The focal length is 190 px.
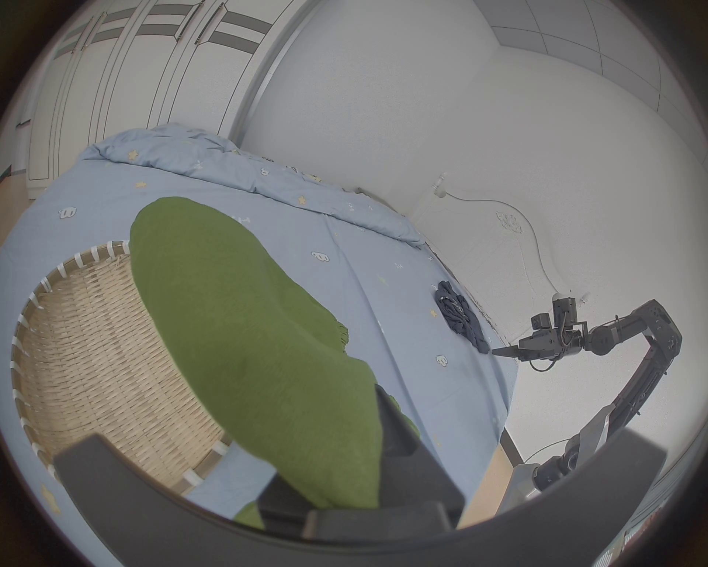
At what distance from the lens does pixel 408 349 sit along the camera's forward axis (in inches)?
16.33

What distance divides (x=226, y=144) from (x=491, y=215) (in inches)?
63.11

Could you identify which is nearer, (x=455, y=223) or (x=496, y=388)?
(x=496, y=388)

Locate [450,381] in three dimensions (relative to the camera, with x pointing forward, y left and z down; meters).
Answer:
(0.415, -0.240, 0.244)

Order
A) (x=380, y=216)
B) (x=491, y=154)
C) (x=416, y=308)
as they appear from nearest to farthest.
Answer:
(x=416, y=308) → (x=380, y=216) → (x=491, y=154)

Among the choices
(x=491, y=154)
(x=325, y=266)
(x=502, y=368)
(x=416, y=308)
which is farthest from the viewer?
(x=491, y=154)

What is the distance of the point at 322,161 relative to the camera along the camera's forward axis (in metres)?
1.48

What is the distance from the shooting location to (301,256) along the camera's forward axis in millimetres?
446

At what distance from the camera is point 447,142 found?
1.43 m

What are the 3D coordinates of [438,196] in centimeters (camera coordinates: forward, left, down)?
(146.3, -71.1, -74.8)

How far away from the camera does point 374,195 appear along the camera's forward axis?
183.7 cm

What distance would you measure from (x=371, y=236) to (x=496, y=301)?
0.95 m

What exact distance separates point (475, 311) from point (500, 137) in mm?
1393

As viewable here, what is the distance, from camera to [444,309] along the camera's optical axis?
67.9cm

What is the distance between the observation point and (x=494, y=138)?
1083mm

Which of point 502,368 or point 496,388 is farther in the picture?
point 502,368

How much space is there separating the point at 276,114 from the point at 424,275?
60.03 inches

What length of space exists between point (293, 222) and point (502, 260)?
127.1 cm

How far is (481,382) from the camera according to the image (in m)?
0.49

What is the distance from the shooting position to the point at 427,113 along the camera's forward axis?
4.621ft

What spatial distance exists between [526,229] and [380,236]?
3.222ft

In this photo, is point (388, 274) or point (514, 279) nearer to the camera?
point (388, 274)

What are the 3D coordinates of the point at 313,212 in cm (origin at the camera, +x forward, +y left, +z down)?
(69.2, 15.9, -27.3)
